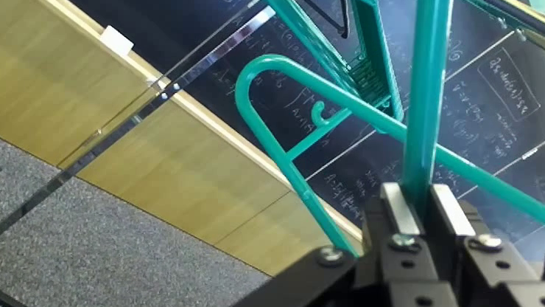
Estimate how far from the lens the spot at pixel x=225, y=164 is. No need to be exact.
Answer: About 2.7 meters.
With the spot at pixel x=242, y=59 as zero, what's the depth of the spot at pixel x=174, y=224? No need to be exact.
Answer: About 0.6 meters.
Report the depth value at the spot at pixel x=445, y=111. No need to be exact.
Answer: About 2.8 meters.
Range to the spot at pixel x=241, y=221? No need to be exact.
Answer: About 3.0 meters.
